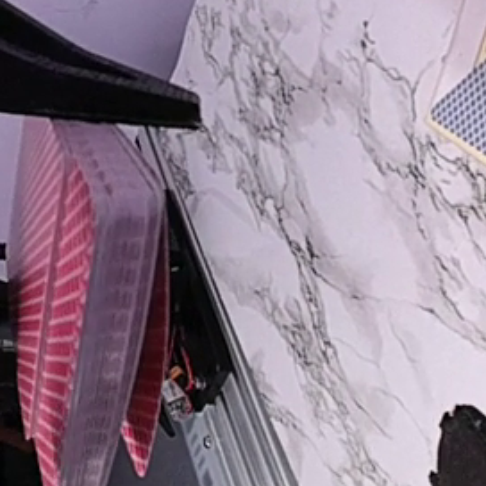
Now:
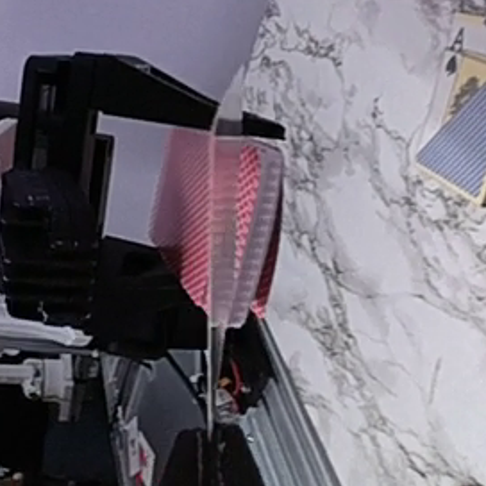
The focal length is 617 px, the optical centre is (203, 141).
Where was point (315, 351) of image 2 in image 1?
[283, 353]
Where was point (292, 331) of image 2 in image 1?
[254, 322]
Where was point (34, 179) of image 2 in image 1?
moved
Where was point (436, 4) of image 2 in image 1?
out of view
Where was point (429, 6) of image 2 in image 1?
out of view
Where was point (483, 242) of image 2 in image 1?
out of view
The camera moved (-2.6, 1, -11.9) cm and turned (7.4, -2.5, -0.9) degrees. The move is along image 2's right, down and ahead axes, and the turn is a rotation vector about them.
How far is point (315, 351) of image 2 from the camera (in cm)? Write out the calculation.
Match in image 1: (283, 353)
Lens distortion: too large to triangulate
Depth: about 44.2 cm
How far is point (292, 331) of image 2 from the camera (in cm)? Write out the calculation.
Match in image 1: (254, 322)
Lens distortion: too large to triangulate
Depth: about 47.8 cm
